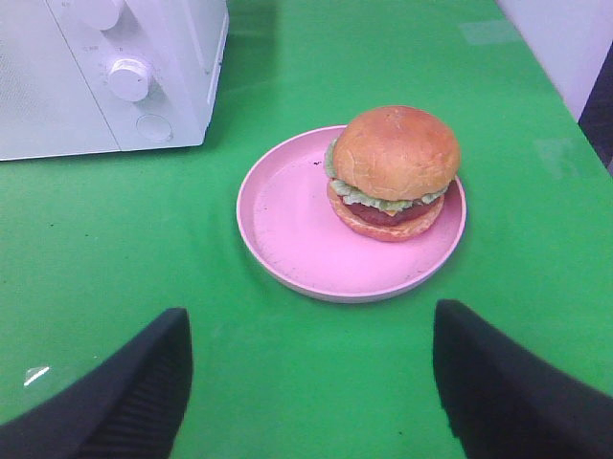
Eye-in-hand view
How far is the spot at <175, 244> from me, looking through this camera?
In this image, the depth of the spot at <175, 244> is roughly 457 millimeters.
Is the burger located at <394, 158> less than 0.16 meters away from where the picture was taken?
No.
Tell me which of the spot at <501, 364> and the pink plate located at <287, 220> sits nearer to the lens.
Comparing the spot at <501, 364> and the pink plate located at <287, 220>, the smaller distance from the camera belongs to the spot at <501, 364>.
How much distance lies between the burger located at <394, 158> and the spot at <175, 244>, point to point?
Between the burger located at <394, 158> and the spot at <175, 244>, the distance is 224 millimeters.
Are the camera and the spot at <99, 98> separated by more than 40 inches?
No.
